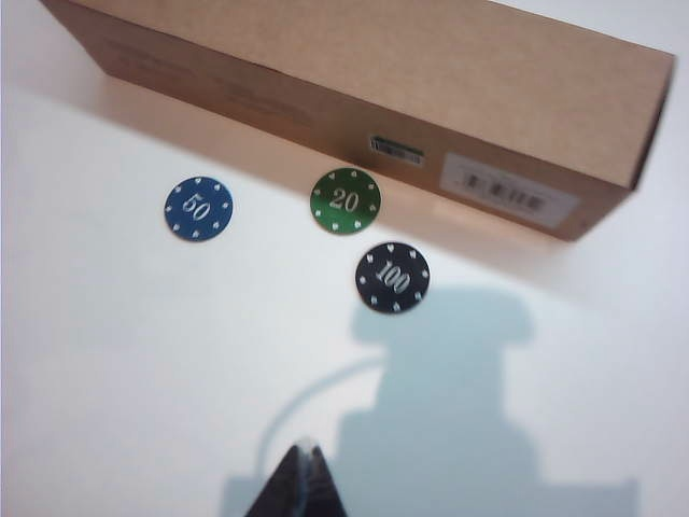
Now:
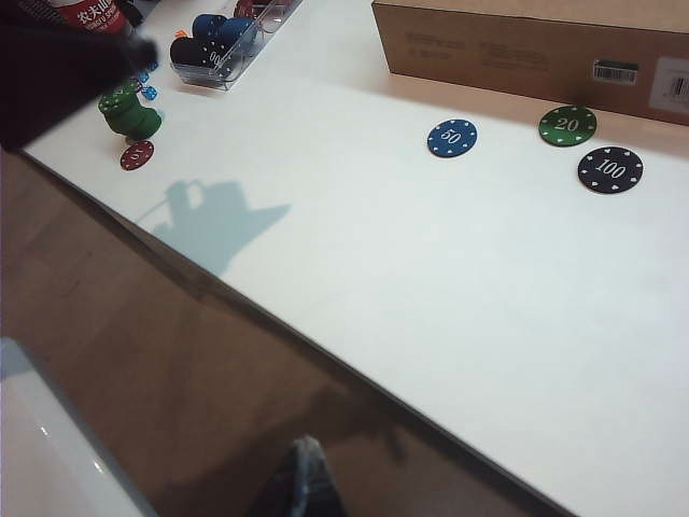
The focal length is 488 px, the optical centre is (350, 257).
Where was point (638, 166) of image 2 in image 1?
[425, 275]
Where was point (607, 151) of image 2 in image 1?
[390, 249]
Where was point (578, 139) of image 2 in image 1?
[357, 226]
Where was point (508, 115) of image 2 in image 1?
[272, 175]
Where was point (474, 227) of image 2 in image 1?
[230, 366]
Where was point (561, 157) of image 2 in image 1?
[338, 250]
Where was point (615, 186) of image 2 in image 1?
[397, 306]
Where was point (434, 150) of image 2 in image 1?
[174, 229]
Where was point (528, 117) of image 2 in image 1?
[298, 182]
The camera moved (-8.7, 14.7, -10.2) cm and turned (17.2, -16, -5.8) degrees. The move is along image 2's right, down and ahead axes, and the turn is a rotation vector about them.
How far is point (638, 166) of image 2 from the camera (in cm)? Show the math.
In image 1: (425, 275)
Lens distortion: small
Corrected for the turn = (425, 275) rotated by (-17.2, 16, 5.8) degrees = (575, 454)
Shift in y = 454 - 166 = 288 px
Pixels from centre = 454 - 257 = 197 px
Depth = (focal length · move down - pixels from centre · move ahead) / shift = (488 · 14.7 - 197 · (-10.2)) / 288 = (7173.6 - (-2009.4)) / 288 = 9183 / 288 = 31.9 cm
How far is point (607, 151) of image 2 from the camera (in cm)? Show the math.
In image 1: (390, 249)
Lens distortion: small
Corrected for the turn = (390, 249) rotated by (-17.2, 16, 5.8) degrees = (533, 417)
Shift in y = 417 - 151 = 266 px
Pixels from centre = 417 - 257 = 160 px
Depth = (focal length · move down - pixels from centre · move ahead) / shift = (488 · 14.7 - 160 · (-10.2)) / 266 = (7173.6 - (-1632)) / 266 = 8805.6 / 266 = 33.1 cm
